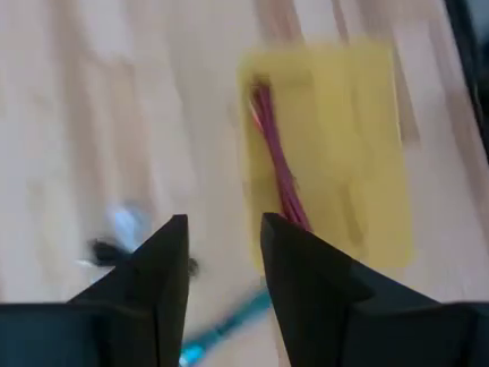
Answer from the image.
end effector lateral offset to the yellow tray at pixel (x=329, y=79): Right 12.5 cm.
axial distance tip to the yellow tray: 27.1 cm.
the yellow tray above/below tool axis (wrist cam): Up 1.3 cm.
